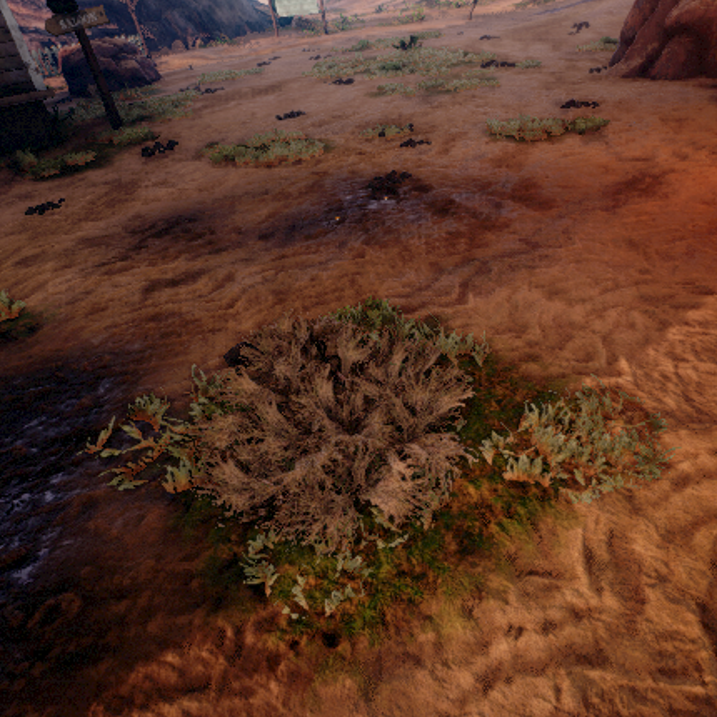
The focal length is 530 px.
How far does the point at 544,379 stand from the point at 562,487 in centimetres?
92

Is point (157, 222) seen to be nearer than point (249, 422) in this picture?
No

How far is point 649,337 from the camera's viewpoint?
354 cm

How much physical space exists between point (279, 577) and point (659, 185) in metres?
5.79

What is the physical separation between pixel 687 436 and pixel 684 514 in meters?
0.55

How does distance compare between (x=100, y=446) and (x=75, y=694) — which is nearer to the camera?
(x=75, y=694)

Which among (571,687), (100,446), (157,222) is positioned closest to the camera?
(571,687)

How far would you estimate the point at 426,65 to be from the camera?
15.0 m

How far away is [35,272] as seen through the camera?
6.02m

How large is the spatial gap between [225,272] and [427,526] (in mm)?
3679

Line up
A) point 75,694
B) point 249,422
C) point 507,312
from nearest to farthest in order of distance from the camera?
point 75,694 → point 249,422 → point 507,312

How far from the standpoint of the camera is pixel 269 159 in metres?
8.58

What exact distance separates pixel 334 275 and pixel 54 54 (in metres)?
25.9

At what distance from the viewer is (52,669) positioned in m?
2.23

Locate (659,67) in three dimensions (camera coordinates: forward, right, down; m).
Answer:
(10.19, 5.93, -5.69)

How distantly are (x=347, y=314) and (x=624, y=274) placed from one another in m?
2.30

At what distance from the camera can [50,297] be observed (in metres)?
5.46

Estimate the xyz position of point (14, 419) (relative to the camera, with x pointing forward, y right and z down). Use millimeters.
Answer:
(3842, -2305, 424)

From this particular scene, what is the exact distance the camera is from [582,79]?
11.1 m

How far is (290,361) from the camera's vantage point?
10.7ft

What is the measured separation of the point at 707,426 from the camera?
9.14 ft

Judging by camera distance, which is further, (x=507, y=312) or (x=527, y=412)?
(x=507, y=312)

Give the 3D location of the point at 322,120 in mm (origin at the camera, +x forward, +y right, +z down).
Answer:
(11015, -654, -4725)
